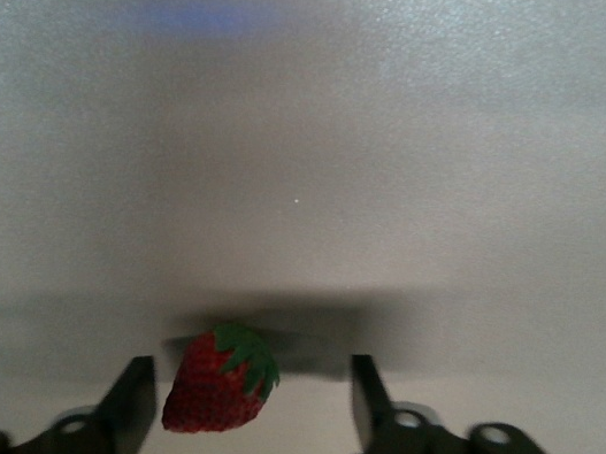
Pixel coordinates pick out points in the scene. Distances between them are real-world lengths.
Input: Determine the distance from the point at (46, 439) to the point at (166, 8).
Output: Looks like 11 cm.
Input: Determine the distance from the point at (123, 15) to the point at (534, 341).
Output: Looks like 17 cm.
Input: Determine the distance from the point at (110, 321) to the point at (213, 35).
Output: Looks like 10 cm.
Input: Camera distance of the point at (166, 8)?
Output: It's 11 cm away.
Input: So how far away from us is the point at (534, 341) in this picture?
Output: It's 16 cm away.
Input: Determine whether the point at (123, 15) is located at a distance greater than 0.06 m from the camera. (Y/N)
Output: Y
